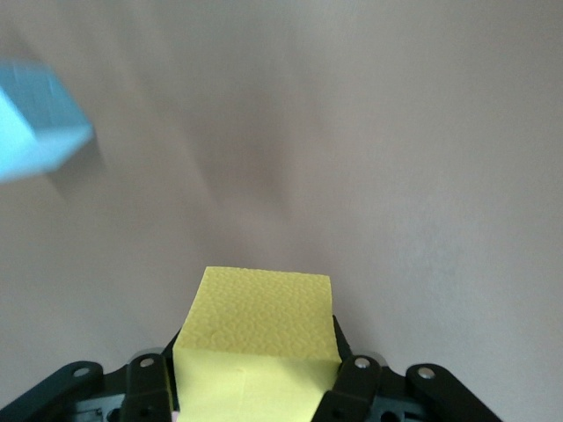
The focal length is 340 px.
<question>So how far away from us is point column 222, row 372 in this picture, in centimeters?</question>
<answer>About 12.0 cm</answer>
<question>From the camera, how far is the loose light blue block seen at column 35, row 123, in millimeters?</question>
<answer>About 251 mm</answer>
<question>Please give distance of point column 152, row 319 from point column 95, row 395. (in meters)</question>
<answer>About 0.275 m</answer>
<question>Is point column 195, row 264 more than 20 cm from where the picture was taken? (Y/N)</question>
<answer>Y</answer>
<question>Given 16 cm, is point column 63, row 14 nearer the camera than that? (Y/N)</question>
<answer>N</answer>
